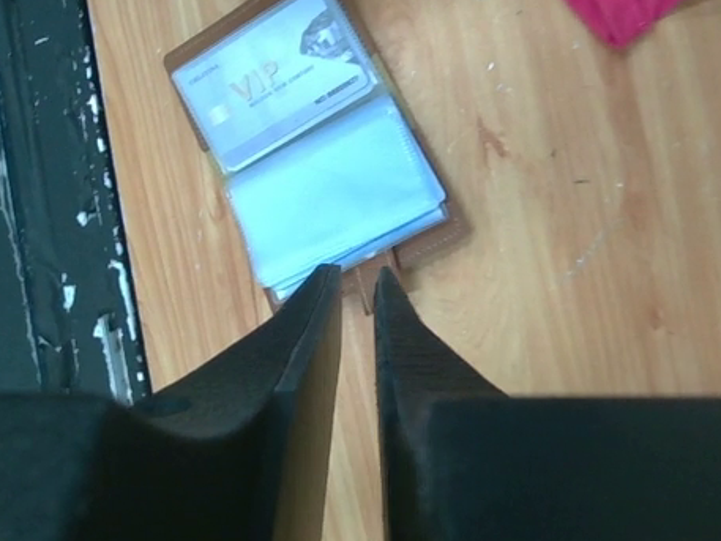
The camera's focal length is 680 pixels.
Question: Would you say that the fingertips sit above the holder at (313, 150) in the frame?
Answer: no

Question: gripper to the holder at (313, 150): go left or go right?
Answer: left

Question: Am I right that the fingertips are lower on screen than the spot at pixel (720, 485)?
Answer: no

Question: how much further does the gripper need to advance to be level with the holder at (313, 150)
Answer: 5.9in

